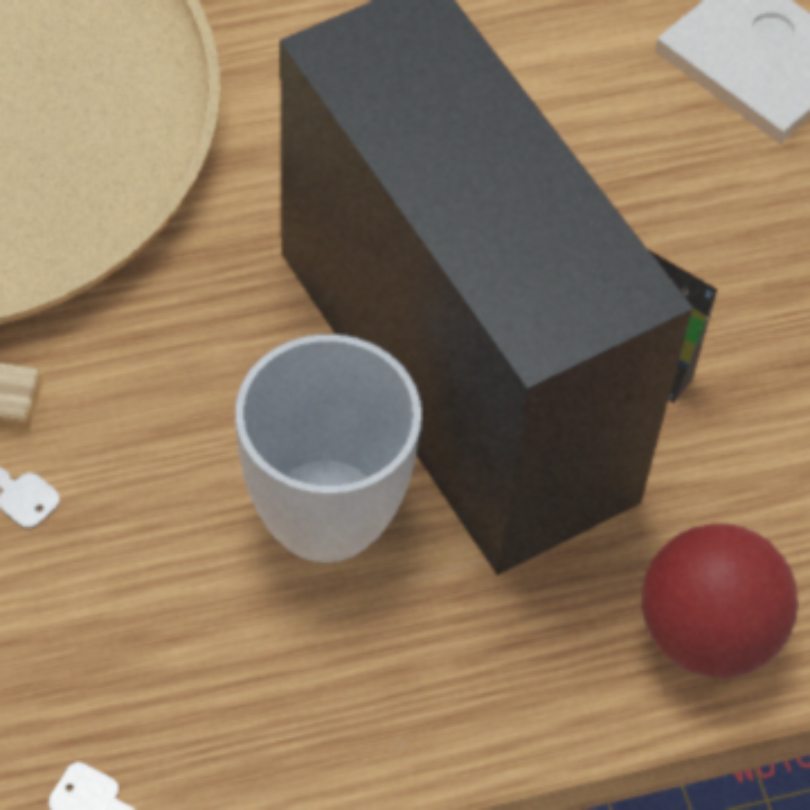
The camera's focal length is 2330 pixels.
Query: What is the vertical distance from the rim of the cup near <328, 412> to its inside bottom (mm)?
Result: 70
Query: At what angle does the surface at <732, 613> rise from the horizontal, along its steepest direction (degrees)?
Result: 36
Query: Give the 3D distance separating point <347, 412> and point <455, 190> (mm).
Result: 114
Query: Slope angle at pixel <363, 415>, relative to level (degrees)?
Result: 81
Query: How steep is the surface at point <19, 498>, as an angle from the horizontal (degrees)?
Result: 1
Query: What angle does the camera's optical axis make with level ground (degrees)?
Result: 58
